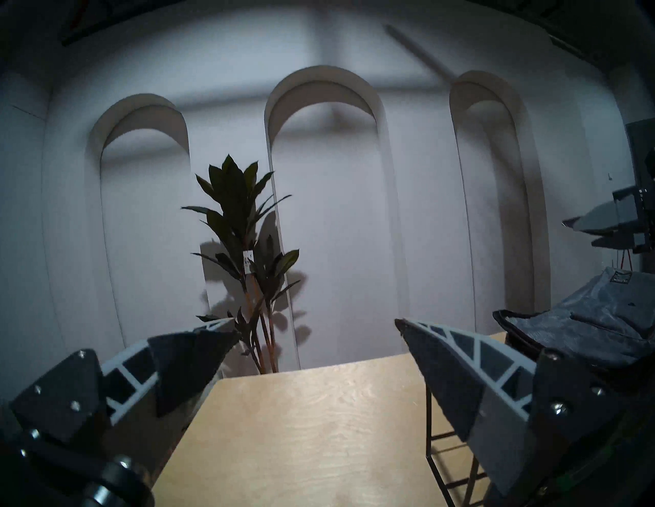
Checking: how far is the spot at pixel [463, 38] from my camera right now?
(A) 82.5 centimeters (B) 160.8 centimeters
B
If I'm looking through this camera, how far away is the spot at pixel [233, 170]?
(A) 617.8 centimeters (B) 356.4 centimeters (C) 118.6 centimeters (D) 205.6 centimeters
C
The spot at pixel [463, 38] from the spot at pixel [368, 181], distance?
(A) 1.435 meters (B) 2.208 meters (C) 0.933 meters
A
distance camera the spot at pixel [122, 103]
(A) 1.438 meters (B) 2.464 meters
A
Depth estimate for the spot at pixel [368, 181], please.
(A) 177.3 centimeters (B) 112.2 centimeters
A
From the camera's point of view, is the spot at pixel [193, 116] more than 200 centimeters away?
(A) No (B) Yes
A
